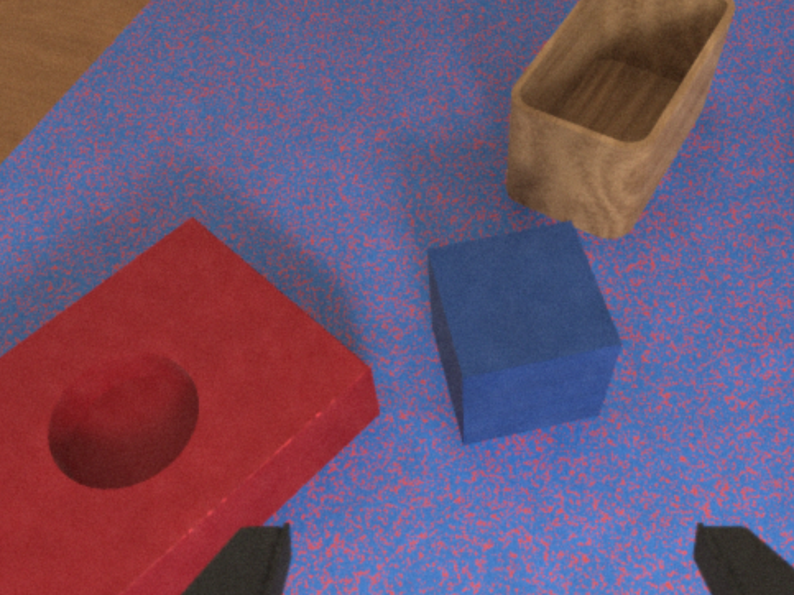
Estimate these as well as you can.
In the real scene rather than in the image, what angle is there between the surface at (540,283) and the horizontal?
0°
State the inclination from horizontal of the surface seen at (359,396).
90°
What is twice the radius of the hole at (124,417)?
4 centimeters
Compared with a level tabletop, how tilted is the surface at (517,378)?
90°
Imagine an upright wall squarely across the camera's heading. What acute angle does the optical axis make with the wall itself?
34°
